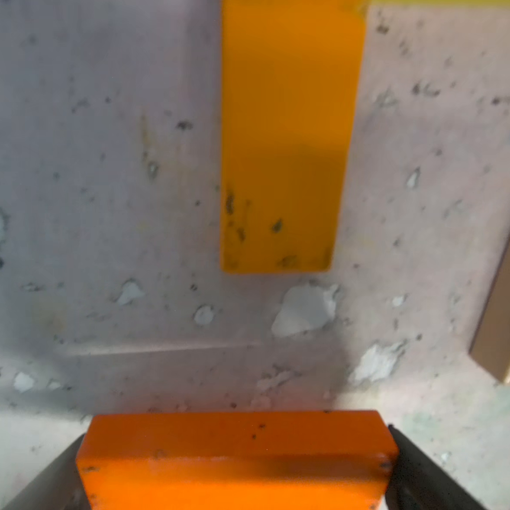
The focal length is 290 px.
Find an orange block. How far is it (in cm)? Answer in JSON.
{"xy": [314, 461], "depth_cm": 7.7}
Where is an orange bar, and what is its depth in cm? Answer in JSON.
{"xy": [294, 35], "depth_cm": 5.4}
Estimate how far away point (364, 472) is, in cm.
7.9
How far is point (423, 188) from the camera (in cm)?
7.9
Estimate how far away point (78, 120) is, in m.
0.068
